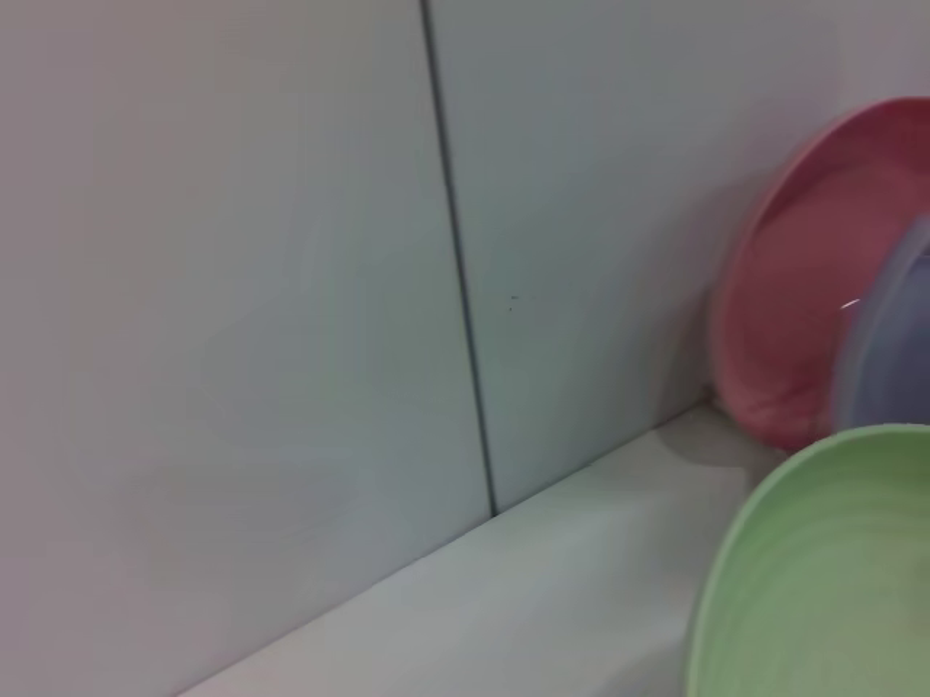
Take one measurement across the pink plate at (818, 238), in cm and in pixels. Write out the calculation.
Physical size ≈ 18.1 cm
Opposite edges: (742, 425), (889, 101)
Size in pixels = sqrt((889 - 742)^2 + (425 - 101)^2) = 356 px
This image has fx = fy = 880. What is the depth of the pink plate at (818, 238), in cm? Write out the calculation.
Distance = focal length * physical size / size in pixels = 880 * 18.1 / 356 = 44.7 cm
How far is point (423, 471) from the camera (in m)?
0.463
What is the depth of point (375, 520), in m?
0.460
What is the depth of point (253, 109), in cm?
32.3
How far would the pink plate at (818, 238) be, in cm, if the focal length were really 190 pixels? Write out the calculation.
Distance = focal length * physical size / size in pixels = 190 * 18.1 / 356 = 9.7 cm
